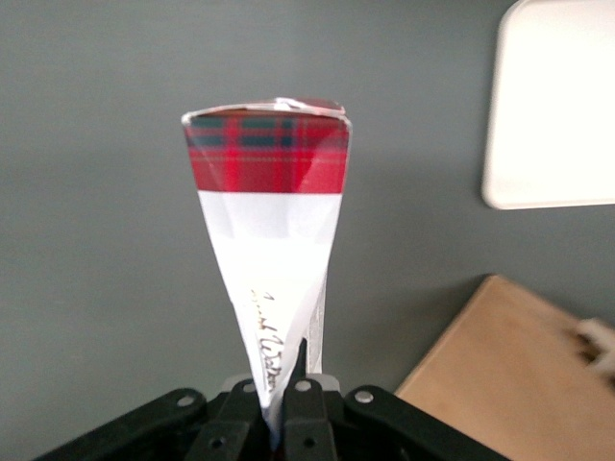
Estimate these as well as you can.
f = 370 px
Given the spot at (209, 107) and the spot at (324, 163), return the one closer to the camera. Tell me briefly. The nearer one is the spot at (324, 163).
farther from camera: the spot at (112, 62) than the spot at (271, 221)? (yes/no) Yes
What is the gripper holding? A white packet with red plaid
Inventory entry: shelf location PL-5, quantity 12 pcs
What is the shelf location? The shelf location is PL-5.
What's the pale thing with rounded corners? A shallow tray or lid
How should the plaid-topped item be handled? Grip it gently, as its thin wrapping could crease or tear.
Give the depth of the spot at (236, 177) relative to the camera. Tell me briefly. 10.8 centimeters, roughly.
Taking 100 centimeters as the threshold, is the tray at (557, 106) beyond it from the camera? (yes/no) No
